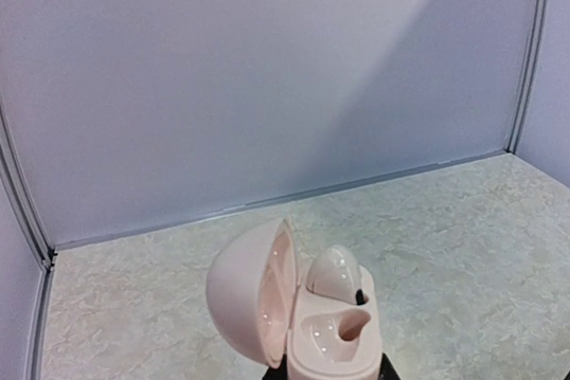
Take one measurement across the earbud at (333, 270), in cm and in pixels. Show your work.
True size ≈ 1.3 cm
Opposite edges: (312, 265), (360, 278)
Size in the image = √((360 - 312)² + (278 - 265)²) = 50 px
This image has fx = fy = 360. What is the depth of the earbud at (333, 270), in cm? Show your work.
Depth = focal length · true size / size in the image = 360 · 1.3 / 50 = 9.4 cm
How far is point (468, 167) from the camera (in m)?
0.84
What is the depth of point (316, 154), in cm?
70.1
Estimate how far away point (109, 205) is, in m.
0.55
